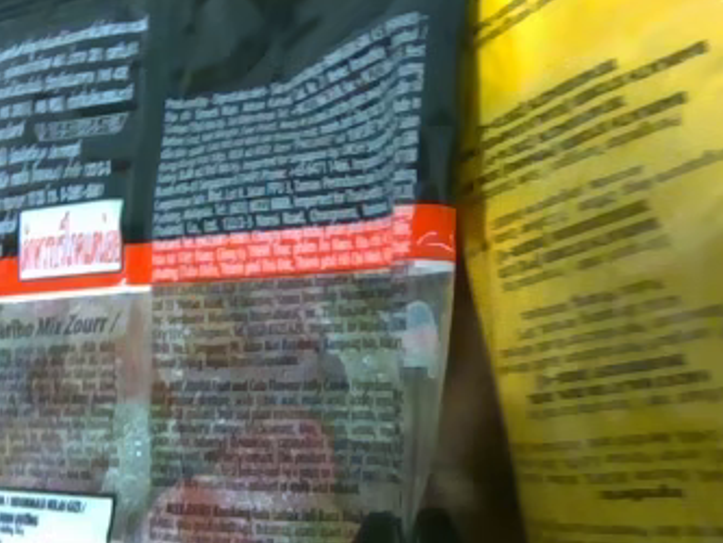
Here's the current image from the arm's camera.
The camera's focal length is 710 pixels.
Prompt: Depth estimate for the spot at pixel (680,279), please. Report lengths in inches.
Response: Around 3.0in.

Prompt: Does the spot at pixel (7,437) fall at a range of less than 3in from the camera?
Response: Nope.

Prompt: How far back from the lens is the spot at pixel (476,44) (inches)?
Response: Around 3.7in.

